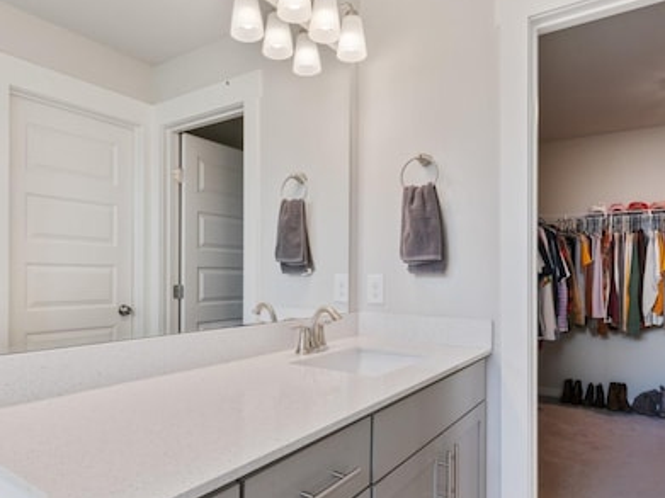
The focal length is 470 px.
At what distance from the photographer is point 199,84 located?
1431 millimetres

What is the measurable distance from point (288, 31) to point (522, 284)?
1.20 meters

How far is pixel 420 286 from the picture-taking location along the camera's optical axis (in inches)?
72.6

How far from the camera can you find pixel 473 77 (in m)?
1.77

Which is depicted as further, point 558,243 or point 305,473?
point 558,243

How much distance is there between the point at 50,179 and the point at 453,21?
149 cm

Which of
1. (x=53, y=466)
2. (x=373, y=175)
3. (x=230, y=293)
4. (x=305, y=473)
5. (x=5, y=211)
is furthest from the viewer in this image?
(x=373, y=175)

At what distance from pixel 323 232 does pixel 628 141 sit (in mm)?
3468

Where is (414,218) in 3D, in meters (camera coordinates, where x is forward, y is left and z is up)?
(1.79, -0.30, 0.11)

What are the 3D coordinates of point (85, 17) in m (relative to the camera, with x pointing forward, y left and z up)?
(1.16, 0.59, 0.55)

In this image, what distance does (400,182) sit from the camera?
191 cm

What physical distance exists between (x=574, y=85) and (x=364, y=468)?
10.2 feet

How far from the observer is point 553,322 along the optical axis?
3.53 metres

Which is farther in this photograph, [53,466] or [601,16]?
[601,16]

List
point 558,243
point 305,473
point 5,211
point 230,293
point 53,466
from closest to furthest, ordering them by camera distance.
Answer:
1. point 53,466
2. point 305,473
3. point 5,211
4. point 230,293
5. point 558,243

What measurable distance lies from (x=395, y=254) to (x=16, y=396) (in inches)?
53.0

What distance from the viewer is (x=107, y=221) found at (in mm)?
1155

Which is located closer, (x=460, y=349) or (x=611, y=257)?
(x=460, y=349)

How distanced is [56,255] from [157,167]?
35 cm

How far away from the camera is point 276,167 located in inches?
68.0

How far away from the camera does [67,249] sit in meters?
1.08

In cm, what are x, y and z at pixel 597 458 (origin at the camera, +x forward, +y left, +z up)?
(284, -162, -129)

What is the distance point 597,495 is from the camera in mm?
2318
